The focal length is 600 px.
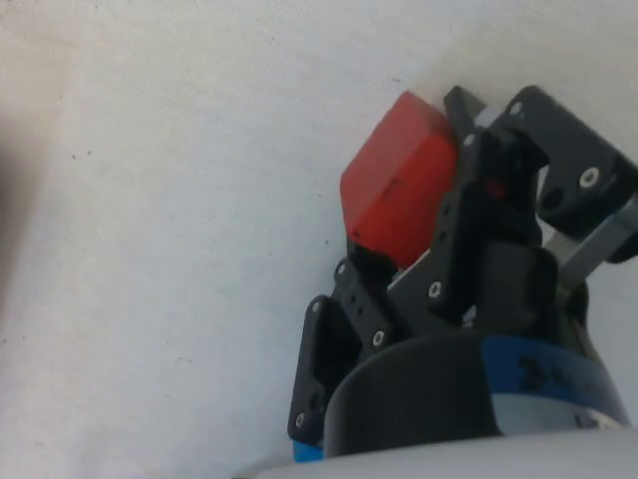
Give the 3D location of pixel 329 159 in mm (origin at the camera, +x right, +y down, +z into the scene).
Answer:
(4, -39, 259)

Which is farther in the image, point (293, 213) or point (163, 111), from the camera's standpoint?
point (293, 213)

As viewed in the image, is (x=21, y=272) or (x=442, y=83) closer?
(x=442, y=83)

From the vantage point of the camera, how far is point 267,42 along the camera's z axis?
23.3 centimetres

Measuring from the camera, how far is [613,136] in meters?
0.260

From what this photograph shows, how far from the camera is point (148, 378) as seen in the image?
320 mm

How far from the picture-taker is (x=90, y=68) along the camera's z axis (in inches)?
9.26

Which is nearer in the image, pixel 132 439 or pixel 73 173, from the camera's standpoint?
pixel 73 173

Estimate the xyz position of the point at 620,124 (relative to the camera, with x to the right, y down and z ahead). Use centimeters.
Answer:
(12.6, -5.3, 25.7)

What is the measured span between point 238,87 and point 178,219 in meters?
0.066

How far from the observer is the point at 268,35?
0.760 ft

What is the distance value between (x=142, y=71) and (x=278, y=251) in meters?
0.097

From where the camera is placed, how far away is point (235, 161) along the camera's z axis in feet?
0.845

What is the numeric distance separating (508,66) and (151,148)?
14.9 cm

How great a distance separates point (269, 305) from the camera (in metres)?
0.299

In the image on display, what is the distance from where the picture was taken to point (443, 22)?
232 millimetres

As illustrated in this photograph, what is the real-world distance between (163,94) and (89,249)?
83 millimetres
